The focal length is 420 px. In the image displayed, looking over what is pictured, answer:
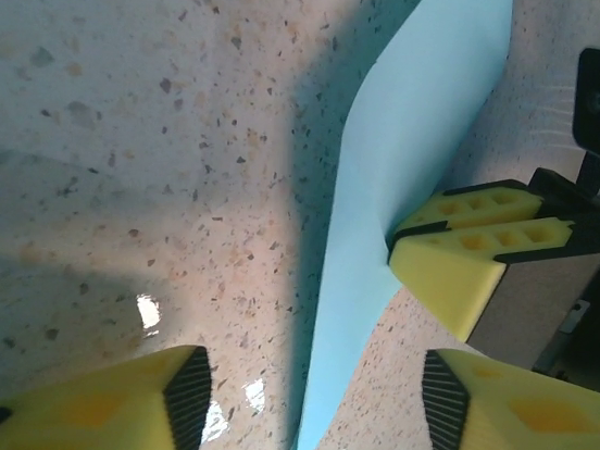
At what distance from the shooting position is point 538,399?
0.07m

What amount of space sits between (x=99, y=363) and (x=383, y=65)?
114 millimetres

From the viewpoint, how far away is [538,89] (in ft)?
0.97

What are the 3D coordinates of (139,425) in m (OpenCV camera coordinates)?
(-0.023, 0.029, 0.062)

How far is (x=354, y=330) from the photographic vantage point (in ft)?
0.57

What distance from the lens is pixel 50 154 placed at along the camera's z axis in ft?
0.23

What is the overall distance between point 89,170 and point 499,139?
0.24m

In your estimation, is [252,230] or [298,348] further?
[298,348]

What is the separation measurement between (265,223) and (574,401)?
0.08m

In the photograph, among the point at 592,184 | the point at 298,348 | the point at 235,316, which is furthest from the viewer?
the point at 592,184

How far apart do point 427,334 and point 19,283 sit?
23.4 cm

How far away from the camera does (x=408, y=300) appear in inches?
8.55

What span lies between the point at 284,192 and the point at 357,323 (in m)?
0.08

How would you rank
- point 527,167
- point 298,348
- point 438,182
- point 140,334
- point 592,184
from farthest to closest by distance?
point 592,184, point 527,167, point 438,182, point 298,348, point 140,334

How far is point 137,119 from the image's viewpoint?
0.08 m

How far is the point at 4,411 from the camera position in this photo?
6.6 cm

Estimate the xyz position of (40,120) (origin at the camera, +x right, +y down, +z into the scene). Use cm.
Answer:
(-4.1, -1.7, 6.7)

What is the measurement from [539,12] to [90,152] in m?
0.28

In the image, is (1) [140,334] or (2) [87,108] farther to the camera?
(1) [140,334]

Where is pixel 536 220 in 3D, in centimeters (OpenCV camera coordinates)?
(8.8, -0.2, 15.5)

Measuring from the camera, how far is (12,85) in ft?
0.21

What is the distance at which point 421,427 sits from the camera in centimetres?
31.8

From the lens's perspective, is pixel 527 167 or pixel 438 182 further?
pixel 527 167
